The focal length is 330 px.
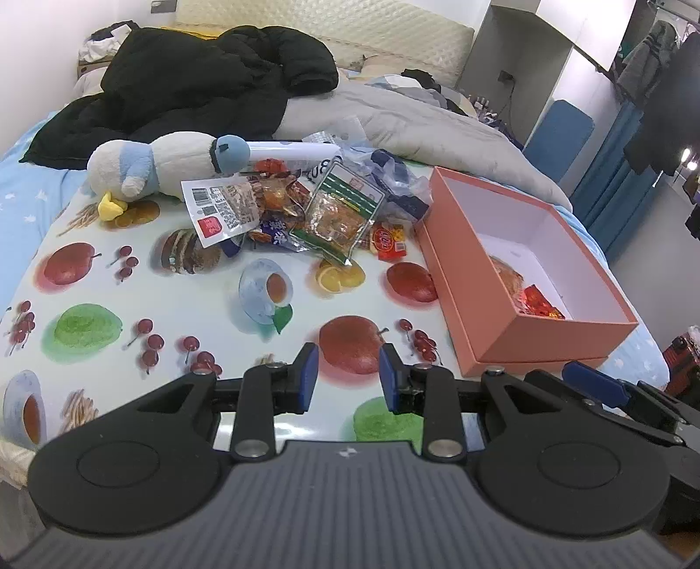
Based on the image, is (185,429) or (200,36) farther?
(200,36)

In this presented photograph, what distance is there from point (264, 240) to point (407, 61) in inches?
71.31

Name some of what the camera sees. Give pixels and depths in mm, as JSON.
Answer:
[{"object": "green-topped bag", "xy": [339, 215], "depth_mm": 486}, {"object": "grey duvet", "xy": [416, 122], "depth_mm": 864}, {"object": "open pink box", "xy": [481, 306], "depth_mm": 363}, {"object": "fruit-print cloth", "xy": [183, 306], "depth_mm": 343}, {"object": "plush penguin", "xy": [161, 164], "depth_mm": 396}, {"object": "black jacket", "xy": [197, 83], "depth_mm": 541}]

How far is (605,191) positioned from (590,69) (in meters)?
0.908

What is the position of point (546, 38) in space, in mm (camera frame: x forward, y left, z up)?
(1375, -1245, 1496)

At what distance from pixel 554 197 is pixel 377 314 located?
2.819 feet

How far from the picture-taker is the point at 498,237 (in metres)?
0.649

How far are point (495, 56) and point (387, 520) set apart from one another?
7.930 feet

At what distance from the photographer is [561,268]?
0.558 meters

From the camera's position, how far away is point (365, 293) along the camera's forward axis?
1.444 ft

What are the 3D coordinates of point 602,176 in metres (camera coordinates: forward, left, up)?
(1.821, -1.885, 0.734)

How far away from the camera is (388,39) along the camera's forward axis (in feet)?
5.132

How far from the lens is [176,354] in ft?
0.967

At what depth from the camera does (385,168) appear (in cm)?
53.1

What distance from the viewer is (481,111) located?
1907 mm

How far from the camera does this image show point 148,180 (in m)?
0.397

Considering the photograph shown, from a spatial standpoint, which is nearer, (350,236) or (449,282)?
(449,282)

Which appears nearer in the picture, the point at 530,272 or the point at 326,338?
the point at 326,338
